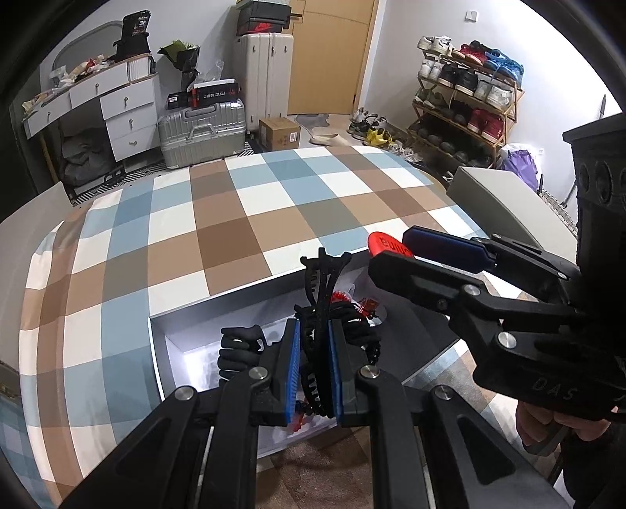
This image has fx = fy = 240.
Input: How far back from the lens is the point at <297, 441>? Give it in centimeters.
Output: Close to 9.4 cm.
Input: Which object has the greater depth, the point at <366, 460> or the point at <434, 114>?
Output: The point at <434, 114>.
Input: Ranking the point at <497, 315> and the point at <306, 395> by distance from the camera, which comes out farther?
Output: The point at <306, 395> is deeper.
Input: What depth does the camera see the point at <336, 65> at? Give it in centimeters.
Output: Around 155.7 cm.
Input: Tell me if the point at <383, 237> is beyond 26 cm from the camera.
Output: no
